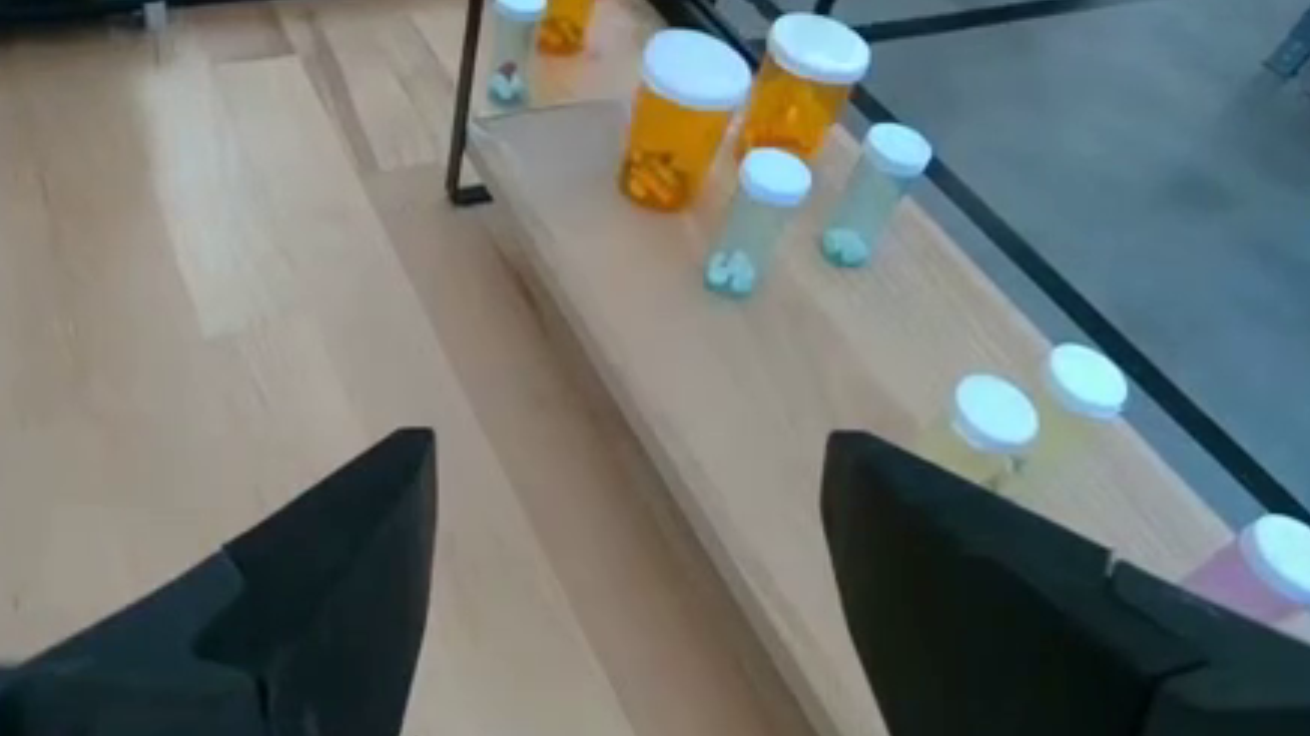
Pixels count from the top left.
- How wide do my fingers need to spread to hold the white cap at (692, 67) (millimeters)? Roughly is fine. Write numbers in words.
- Forty-five millimetres
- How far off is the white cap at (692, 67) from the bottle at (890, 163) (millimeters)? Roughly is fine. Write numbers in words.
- Eighty-nine millimetres
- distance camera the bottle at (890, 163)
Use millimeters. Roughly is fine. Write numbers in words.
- Three hundred ninety-one millimetres
